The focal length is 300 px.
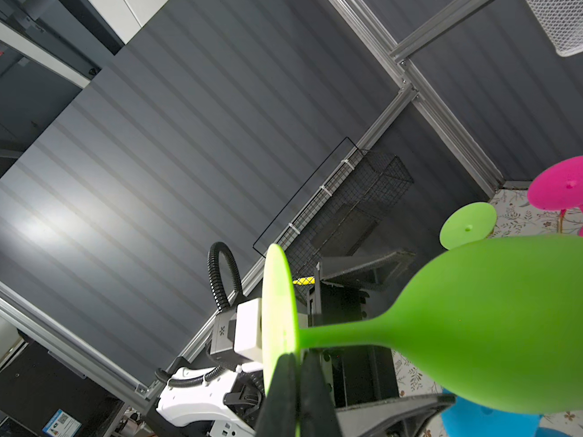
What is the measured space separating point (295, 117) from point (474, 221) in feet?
1.665

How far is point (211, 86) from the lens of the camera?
0.712m

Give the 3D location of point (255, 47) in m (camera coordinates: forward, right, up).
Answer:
(0.720, -0.088, 0.396)

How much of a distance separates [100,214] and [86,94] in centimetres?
25.1

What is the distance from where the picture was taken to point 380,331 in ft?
0.375

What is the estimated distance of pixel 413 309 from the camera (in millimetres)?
114

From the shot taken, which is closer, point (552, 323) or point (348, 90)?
point (552, 323)

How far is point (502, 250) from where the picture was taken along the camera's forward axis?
0.116 m

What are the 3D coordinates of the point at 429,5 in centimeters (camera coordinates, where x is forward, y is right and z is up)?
(59.7, 29.0, 42.0)

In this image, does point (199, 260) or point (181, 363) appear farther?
point (199, 260)

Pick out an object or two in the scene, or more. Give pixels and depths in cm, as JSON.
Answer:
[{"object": "dark panel", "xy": [22, 384], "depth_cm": 74.3}, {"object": "QR code", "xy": [60, 420], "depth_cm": 76.1}]

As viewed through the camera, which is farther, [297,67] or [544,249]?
[297,67]

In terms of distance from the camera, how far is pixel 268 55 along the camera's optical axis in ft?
2.389

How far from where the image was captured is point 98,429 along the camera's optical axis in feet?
2.666

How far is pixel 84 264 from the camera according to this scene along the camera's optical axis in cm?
71.0

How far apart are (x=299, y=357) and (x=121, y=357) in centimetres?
82.5

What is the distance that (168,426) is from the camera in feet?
1.604

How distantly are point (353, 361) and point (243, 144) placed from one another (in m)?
0.593
